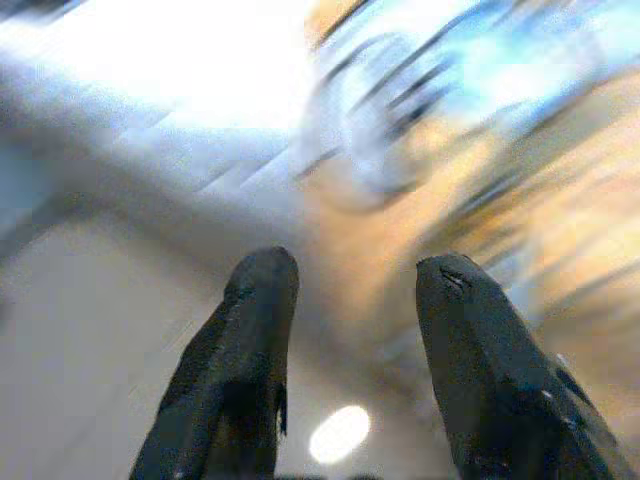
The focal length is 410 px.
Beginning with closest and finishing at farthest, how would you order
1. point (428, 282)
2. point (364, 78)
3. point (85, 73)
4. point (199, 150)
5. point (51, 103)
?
point (428, 282) → point (364, 78) → point (199, 150) → point (85, 73) → point (51, 103)

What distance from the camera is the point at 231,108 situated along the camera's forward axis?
1.592 feet

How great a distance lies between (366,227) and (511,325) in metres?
0.280

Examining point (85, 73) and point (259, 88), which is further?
point (85, 73)

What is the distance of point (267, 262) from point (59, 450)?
3.443ft

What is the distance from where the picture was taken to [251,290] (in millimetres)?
77

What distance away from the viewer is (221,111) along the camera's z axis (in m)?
0.495

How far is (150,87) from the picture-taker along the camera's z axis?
576 mm

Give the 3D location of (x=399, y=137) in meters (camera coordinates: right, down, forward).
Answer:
(0.057, -0.080, 0.306)

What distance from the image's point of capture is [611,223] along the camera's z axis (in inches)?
10.37

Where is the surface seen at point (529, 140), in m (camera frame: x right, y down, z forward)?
(0.134, -0.067, 0.265)

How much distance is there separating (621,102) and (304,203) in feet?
0.913

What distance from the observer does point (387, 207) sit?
1.059 ft

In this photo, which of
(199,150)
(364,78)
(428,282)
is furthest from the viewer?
(199,150)

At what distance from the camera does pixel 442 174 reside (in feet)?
0.936

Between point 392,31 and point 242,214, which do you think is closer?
point 392,31

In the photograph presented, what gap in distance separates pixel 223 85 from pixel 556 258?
0.414m

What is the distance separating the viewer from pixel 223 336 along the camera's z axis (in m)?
0.068

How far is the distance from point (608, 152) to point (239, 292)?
0.979 ft

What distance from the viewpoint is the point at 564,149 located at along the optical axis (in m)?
0.284

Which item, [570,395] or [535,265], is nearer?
[570,395]

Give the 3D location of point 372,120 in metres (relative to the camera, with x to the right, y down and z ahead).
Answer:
(0.039, -0.098, 0.324)

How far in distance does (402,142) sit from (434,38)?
80 millimetres
